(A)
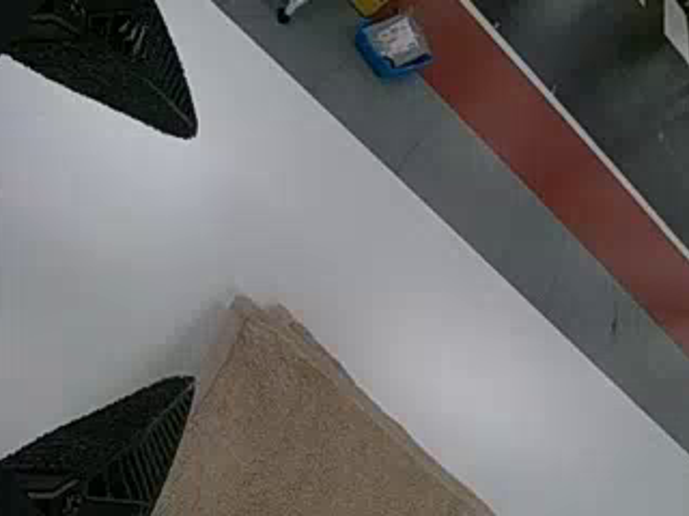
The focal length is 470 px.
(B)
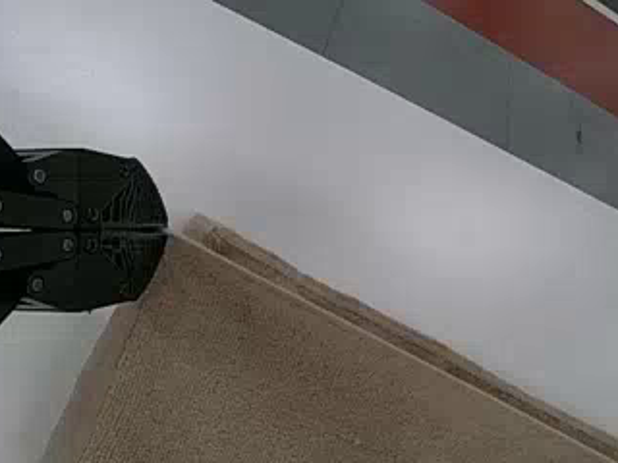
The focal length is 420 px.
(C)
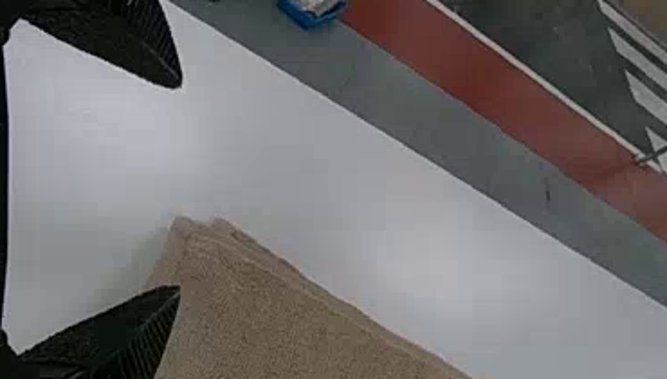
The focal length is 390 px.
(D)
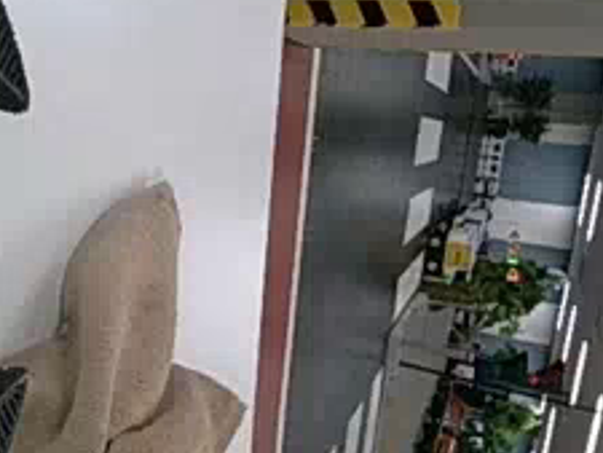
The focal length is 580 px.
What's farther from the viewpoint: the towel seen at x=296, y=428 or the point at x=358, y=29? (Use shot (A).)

point at x=358, y=29

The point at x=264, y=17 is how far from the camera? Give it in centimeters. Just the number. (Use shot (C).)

173.2

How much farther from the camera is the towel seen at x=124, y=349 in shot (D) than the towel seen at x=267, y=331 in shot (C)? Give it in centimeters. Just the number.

8.8

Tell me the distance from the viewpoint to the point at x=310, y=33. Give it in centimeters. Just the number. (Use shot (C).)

183.9

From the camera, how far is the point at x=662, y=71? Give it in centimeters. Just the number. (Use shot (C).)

471.6

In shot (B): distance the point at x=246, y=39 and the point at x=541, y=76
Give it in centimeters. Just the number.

213.4

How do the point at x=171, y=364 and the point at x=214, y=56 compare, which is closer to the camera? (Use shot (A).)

point at x=171, y=364

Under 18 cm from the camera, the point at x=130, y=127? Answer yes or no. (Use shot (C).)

No.

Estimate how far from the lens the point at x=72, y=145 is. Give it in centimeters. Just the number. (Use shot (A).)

29.3

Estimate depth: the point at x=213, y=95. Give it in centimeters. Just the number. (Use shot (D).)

53.1

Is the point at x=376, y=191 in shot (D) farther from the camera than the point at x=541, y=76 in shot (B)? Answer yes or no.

Yes.

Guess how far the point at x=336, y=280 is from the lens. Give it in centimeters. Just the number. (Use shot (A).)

35.4

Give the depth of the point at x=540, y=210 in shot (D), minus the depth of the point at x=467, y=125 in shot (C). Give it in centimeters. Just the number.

1138.6

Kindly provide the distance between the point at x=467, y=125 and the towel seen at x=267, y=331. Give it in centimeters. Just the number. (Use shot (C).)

201.8

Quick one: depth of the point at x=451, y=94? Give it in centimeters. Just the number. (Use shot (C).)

215.1

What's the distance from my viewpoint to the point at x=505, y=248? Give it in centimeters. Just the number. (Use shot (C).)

42.1

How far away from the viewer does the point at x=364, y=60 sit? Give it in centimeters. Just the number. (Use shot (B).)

160.3

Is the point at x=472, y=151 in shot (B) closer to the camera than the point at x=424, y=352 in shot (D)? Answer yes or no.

Yes.

